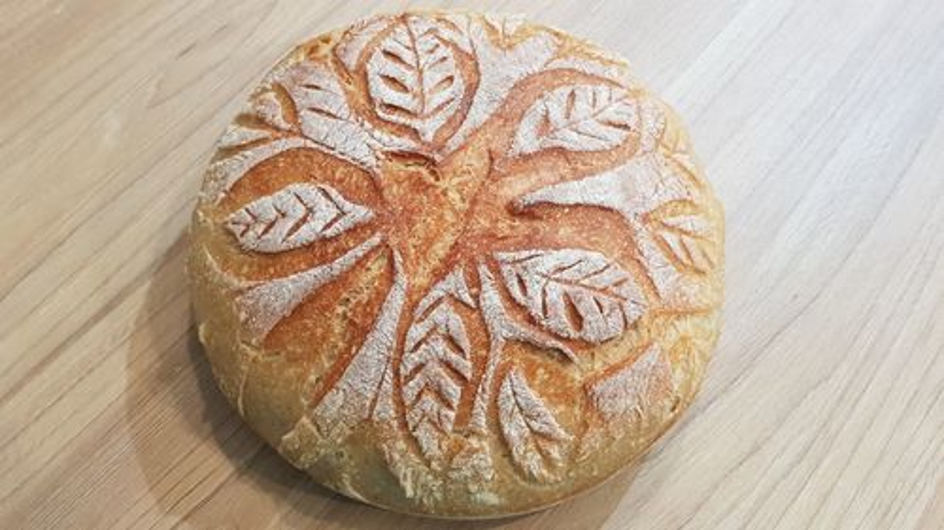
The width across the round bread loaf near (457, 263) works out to 23.5 centimetres.
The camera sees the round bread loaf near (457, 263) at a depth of 63.5 centimetres.
